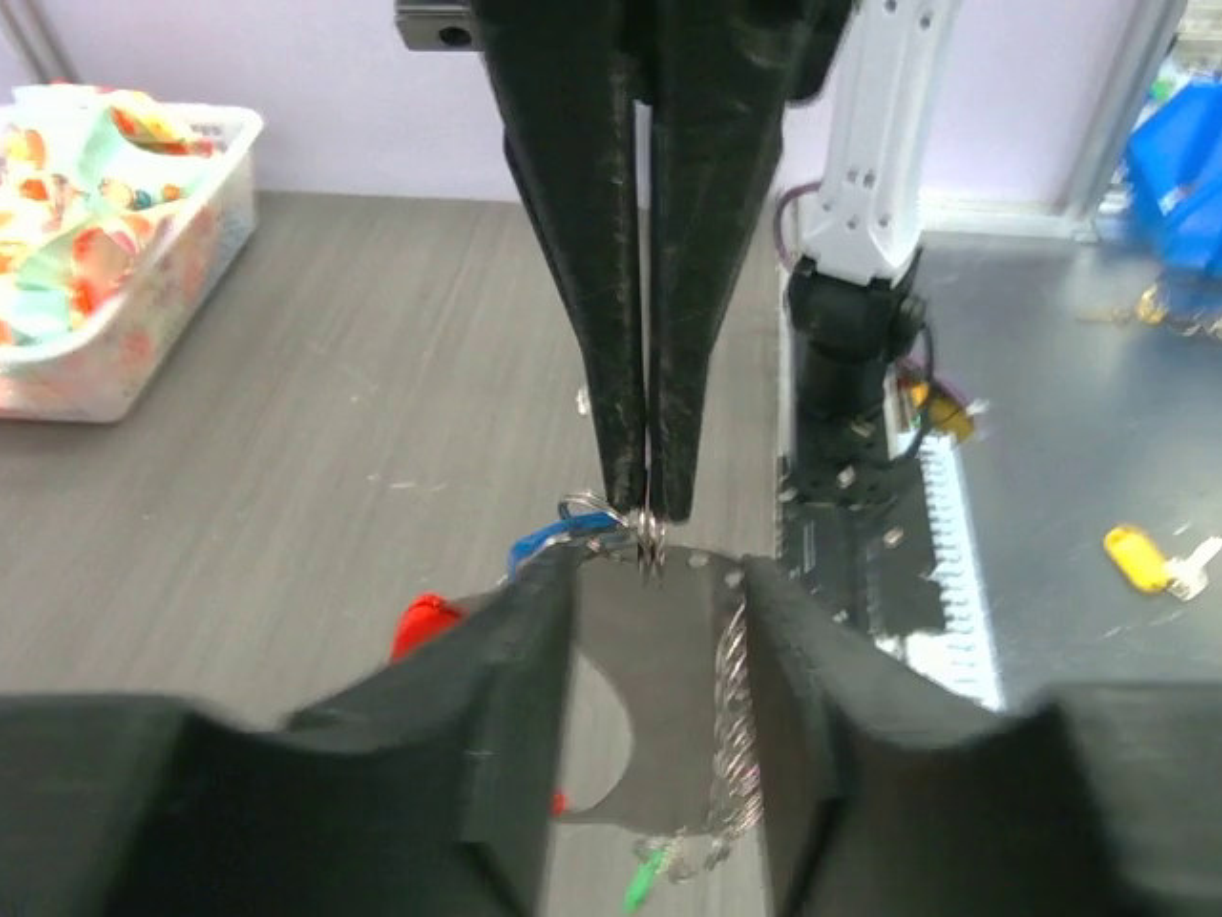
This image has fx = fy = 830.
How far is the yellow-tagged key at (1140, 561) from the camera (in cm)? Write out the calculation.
Physical span ≈ 4.8 cm
Edges: (1113, 528), (1163, 588)
Span in pixels = √((1163 − 1113)² + (588 − 528)²) = 78 px
Distance from the camera = focal length × physical span ÷ span in pixels = 830 × 4.8 ÷ 78 = 51.1 cm
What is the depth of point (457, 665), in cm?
8.9
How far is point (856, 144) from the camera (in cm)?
44.9
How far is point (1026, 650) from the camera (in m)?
0.496
